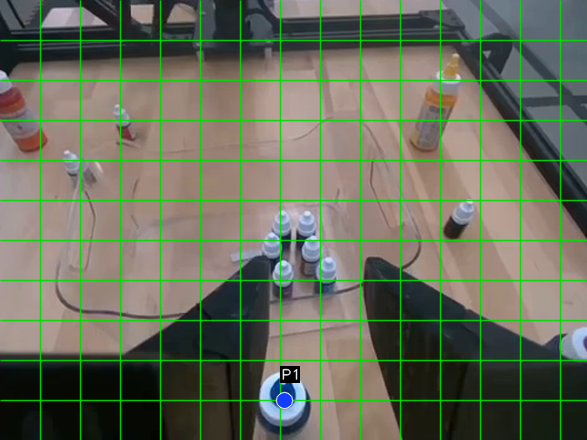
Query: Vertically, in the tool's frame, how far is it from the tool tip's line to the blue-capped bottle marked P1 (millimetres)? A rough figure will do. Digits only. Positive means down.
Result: 121
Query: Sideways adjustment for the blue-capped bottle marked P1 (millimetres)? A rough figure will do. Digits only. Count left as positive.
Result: 8
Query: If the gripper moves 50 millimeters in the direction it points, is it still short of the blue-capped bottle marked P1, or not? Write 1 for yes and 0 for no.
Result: 1
